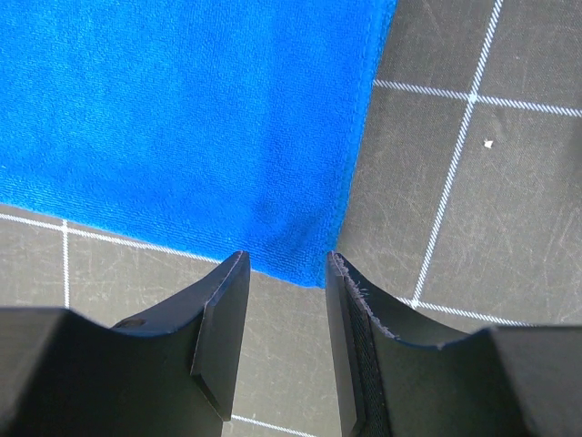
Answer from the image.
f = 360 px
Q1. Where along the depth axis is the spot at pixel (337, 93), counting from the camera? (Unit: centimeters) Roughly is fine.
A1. The depth is 16 centimeters.

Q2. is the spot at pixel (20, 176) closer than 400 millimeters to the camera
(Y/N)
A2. Y

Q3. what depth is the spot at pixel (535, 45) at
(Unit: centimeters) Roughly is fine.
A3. About 16 centimeters.

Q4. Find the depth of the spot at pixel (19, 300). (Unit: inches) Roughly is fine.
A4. It's about 10 inches away.

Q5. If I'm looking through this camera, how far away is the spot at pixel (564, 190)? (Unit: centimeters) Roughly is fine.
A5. It's roughly 17 centimeters from the lens.

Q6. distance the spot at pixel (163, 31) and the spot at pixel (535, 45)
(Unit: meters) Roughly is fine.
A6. About 0.17 meters.

